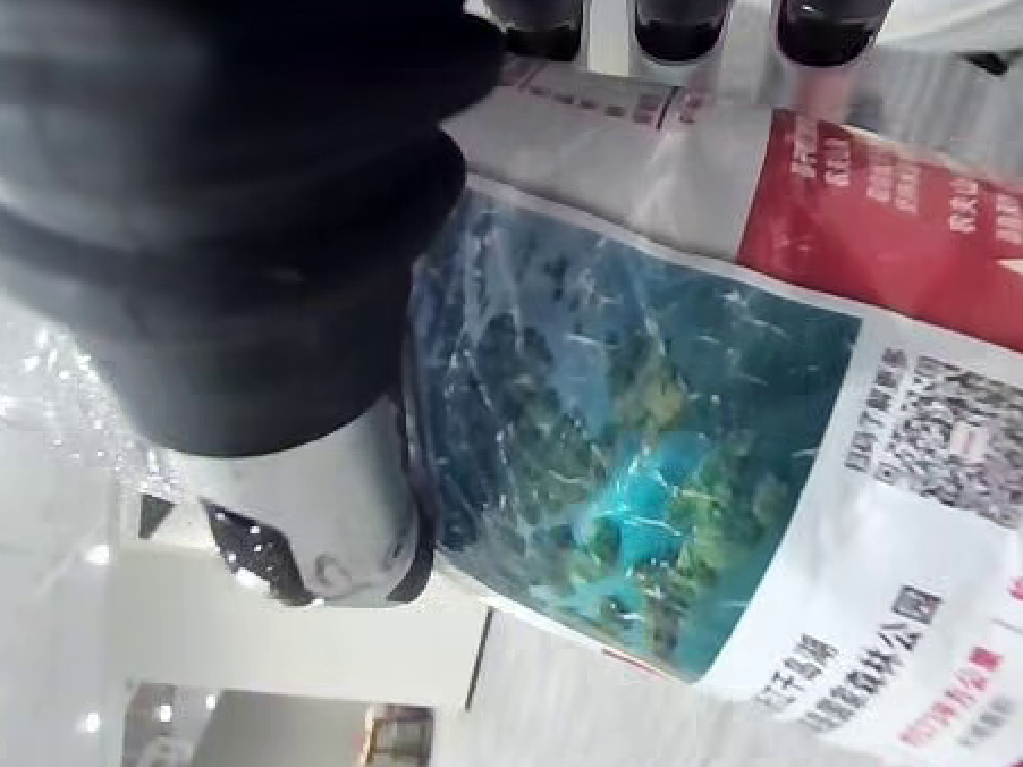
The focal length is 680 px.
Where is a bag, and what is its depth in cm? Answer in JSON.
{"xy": [908, 450], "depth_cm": 6.5}
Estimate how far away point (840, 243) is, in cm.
6.8
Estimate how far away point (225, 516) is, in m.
0.068
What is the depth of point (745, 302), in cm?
6.7
